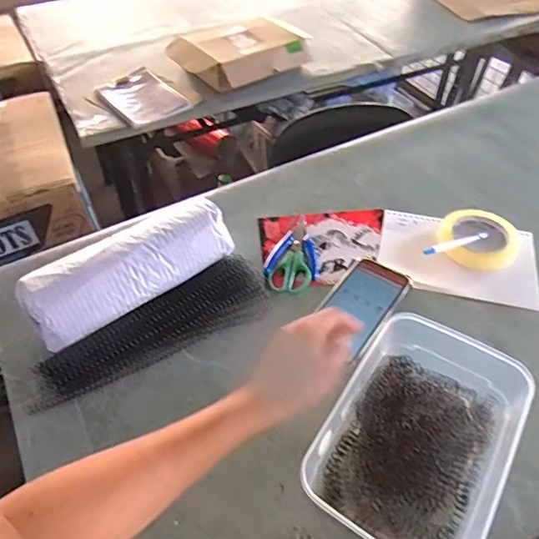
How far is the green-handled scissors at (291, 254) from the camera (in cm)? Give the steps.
Edge pixels: (298, 222), (307, 287)
True size across the view ≈ 9.5 cm
Size in pixels = √((307 − 298)² + (287 − 222)²) = 66 px
Focal length ≈ 490 px
Distance = focal length × true size ÷ size in pixels = 490 × 9.5 ÷ 66 = 70.5 cm
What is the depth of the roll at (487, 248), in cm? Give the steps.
Edge pixels: (437, 240), (520, 240)
True size across the view ≈ 12.3 cm
Size in pixels = 520 − 437 = 83 px
Distance = focal length × true size ÷ size in pixels = 490 × 12.3 ÷ 83 = 72.6 cm
